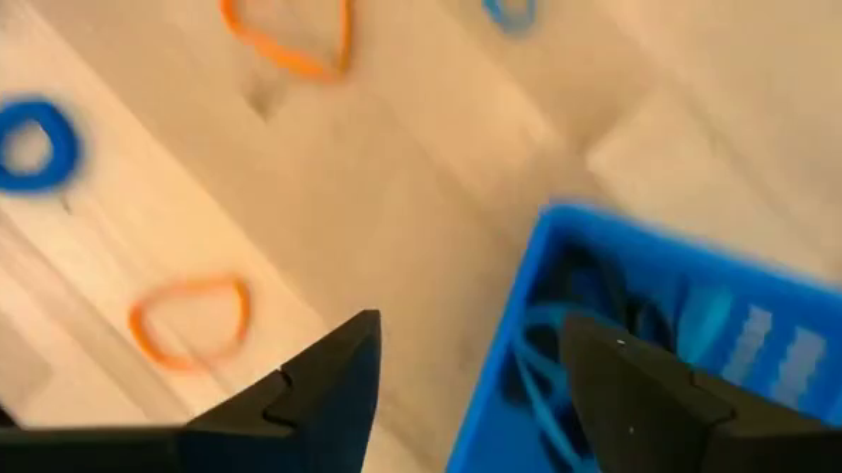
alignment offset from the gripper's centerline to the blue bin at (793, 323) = right by 12.4 cm and down by 2.9 cm
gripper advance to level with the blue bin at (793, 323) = 5.5 cm
